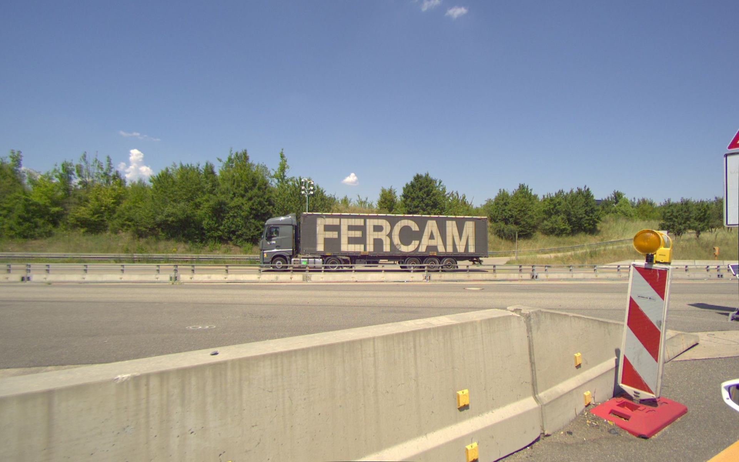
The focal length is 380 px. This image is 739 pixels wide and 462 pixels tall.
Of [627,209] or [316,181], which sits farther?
[627,209]

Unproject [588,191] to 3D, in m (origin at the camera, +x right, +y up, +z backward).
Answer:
(37.36, 7.00, -65.41)

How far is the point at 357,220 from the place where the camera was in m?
26.8

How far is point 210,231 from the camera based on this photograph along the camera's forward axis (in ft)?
126

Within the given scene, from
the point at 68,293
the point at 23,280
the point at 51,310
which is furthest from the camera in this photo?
the point at 23,280

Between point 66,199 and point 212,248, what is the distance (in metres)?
16.7

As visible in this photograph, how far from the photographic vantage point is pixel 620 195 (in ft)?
252

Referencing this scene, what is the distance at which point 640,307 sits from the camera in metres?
3.23

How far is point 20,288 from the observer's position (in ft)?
41.1

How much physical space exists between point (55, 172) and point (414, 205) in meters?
40.7

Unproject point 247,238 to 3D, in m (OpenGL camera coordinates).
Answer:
(-12.91, -0.48, -39.30)

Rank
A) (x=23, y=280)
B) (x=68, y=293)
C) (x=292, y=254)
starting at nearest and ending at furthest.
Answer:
(x=68, y=293)
(x=23, y=280)
(x=292, y=254)

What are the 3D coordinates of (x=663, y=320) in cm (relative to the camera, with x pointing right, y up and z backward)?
(538, -154, -701)

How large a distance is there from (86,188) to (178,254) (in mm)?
17217

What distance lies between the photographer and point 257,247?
38.4 metres

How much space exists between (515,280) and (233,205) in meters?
29.9

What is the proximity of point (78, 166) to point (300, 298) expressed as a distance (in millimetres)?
44039

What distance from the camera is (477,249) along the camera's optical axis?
28049 mm

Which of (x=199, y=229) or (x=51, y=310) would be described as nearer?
(x=51, y=310)

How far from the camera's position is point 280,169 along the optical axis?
53.5 metres

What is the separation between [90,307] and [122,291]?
3.76 metres

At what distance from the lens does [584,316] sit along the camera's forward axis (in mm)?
7563

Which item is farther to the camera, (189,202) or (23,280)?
(189,202)
